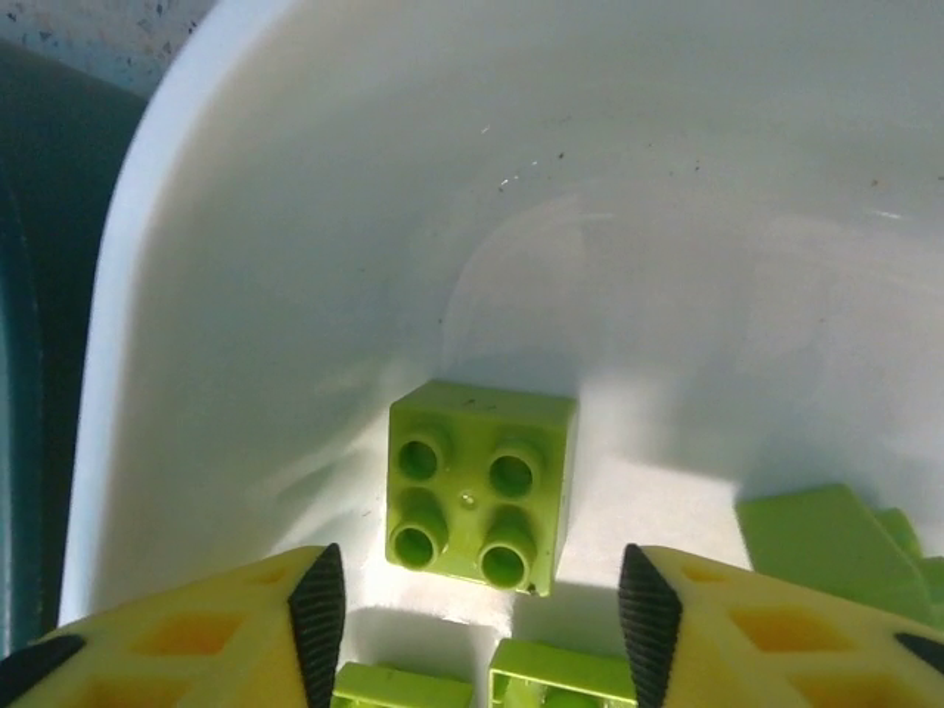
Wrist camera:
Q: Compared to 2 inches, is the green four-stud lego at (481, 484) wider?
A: no
